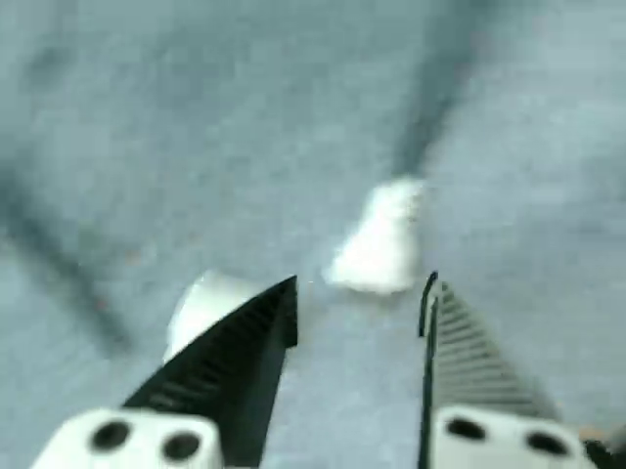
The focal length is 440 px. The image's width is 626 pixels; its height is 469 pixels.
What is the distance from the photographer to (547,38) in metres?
0.124

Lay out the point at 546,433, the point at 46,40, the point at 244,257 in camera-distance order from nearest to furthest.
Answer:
the point at 546,433 < the point at 46,40 < the point at 244,257

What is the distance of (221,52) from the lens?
128 millimetres

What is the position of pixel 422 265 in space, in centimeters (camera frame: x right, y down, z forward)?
(4.3, 1.3, 16.3)

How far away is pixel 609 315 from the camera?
17.6 centimetres

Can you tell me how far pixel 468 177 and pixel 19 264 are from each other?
0.162 meters

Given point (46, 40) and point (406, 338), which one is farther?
point (406, 338)

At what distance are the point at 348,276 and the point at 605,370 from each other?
0.123 metres

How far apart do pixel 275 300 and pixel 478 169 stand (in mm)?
78

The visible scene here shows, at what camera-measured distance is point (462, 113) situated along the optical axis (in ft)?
0.441

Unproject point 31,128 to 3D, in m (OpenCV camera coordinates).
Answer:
(-0.086, -0.032, 0.141)

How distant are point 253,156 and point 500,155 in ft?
0.257

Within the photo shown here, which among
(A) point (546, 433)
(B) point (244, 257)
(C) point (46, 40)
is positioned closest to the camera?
(A) point (546, 433)

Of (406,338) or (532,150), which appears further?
(406,338)

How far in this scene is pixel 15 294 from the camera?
0.570 ft

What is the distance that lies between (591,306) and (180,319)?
0.161 meters

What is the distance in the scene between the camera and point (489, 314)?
0.571 feet

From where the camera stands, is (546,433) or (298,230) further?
(298,230)

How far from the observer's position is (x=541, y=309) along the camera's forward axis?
174 mm

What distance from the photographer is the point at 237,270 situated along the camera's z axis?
165mm

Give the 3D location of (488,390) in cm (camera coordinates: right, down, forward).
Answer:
(3.9, 3.4, 9.4)

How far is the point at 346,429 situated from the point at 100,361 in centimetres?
11.2

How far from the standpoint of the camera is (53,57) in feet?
0.427
